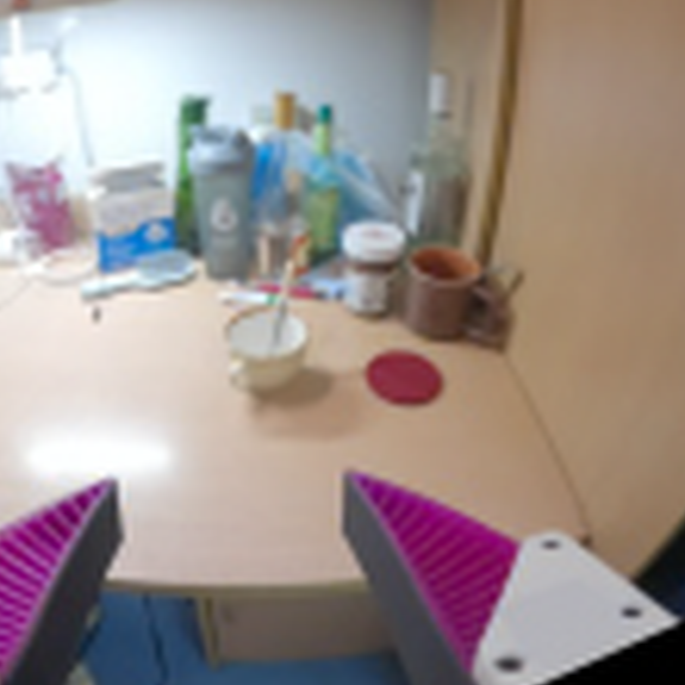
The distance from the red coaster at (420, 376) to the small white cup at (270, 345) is 0.19 m.
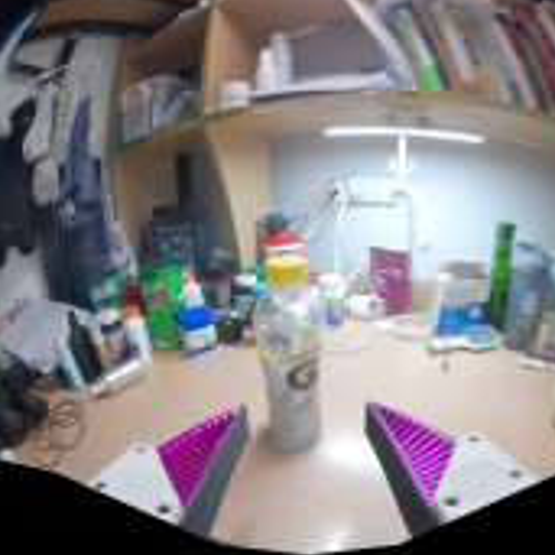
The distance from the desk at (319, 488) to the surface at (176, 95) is 0.87 m.
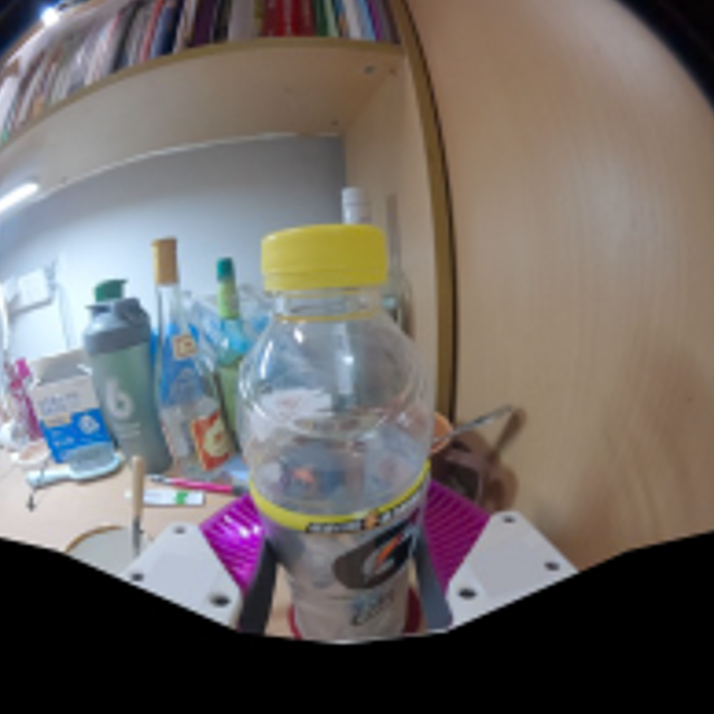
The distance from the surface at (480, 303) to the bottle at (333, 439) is 0.24 m.
